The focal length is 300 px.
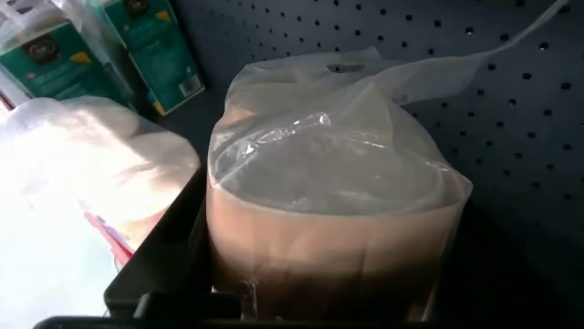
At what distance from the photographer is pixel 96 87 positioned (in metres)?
0.454

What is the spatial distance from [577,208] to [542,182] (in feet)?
0.122

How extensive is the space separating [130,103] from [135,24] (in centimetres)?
13.1

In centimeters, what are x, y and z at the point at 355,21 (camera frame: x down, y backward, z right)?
(-15.2, -31.4, 6.8)

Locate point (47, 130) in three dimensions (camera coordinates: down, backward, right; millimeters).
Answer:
(-26, -227, -190)

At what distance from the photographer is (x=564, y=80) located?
0.229 metres

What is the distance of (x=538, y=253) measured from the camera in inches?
13.11

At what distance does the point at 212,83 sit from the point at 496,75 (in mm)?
476

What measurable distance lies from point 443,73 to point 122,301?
301mm

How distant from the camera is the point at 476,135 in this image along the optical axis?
30.1 cm

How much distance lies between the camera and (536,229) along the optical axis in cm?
31.8

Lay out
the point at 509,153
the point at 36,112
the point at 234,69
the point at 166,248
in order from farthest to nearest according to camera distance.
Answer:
1. the point at 234,69
2. the point at 509,153
3. the point at 36,112
4. the point at 166,248

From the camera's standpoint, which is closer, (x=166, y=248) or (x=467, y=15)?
(x=166, y=248)

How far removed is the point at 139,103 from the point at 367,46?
0.432 metres

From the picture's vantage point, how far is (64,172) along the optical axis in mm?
226

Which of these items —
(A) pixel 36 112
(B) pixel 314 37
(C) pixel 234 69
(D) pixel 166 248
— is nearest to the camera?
(D) pixel 166 248

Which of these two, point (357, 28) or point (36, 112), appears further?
point (357, 28)

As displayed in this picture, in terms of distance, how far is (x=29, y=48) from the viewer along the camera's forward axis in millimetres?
372

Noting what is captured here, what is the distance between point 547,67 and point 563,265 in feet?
0.750

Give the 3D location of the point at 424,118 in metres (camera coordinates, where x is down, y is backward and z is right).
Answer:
(-0.051, -0.328, 0.148)

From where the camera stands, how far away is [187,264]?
0.075 meters

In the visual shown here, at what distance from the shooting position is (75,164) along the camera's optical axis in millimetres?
222

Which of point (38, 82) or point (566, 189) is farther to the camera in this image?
point (38, 82)
